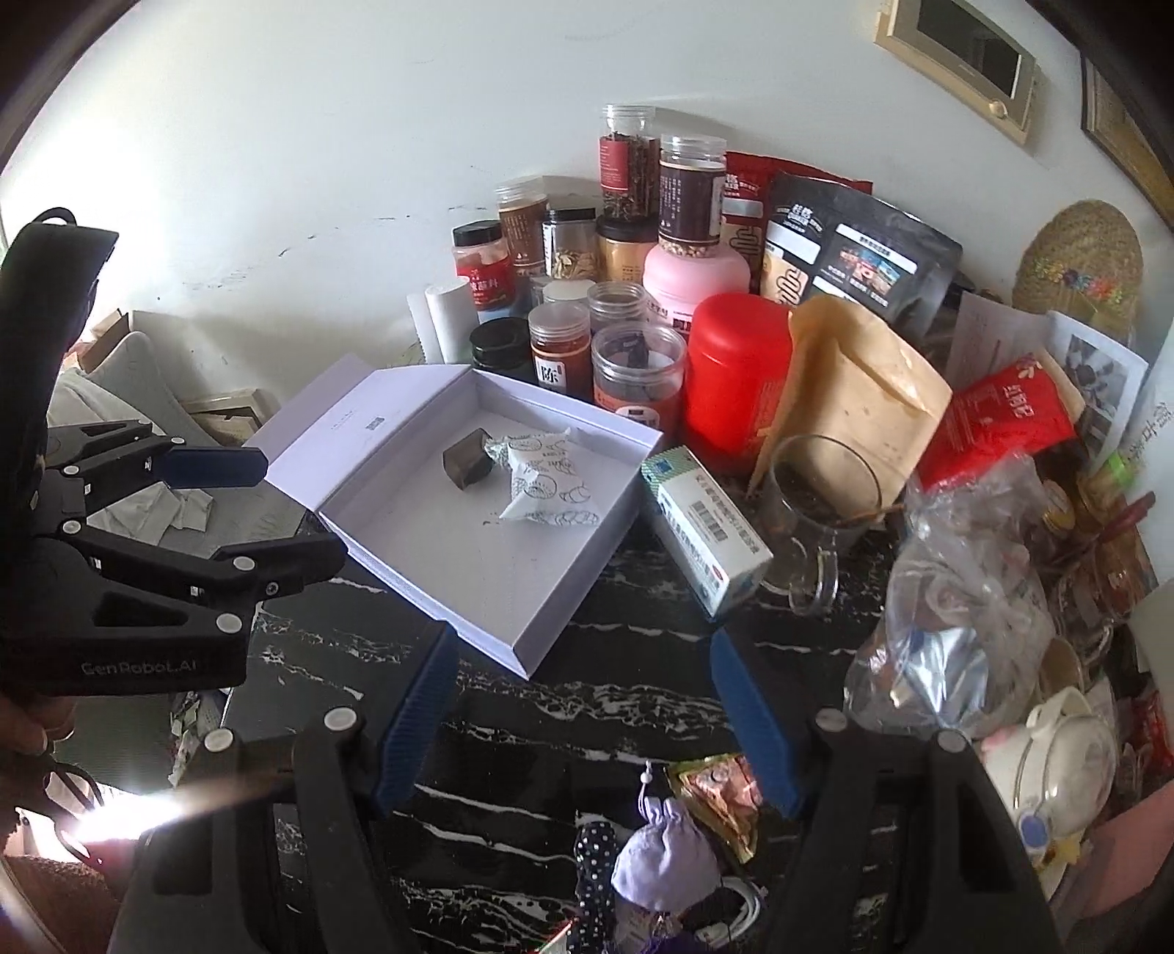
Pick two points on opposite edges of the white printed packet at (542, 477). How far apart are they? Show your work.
Physical size: about 8.5 cm
Edges: (536, 432), (550, 525)
Size in pixels = sqrt((550 - 536)^2 + (525 - 432)^2) = 94 px
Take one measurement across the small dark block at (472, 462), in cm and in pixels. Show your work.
Physical size: about 4.2 cm
Edges: (458, 441), (483, 478)
Size in pixels = sqrt((483 - 458)^2 + (478 - 441)^2) = 45 px
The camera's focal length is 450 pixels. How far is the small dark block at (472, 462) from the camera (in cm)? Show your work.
Distance from the camera = focal length * physical size / size in pixels = 450 * 4.2 / 45 = 42.0 cm
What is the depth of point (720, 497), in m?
0.319
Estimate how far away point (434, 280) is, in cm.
54.6
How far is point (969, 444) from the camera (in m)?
0.269
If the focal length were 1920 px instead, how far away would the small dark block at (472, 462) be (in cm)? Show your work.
Distance from the camera = focal length * physical size / size in pixels = 1920 * 4.2 / 45 = 179.2 cm
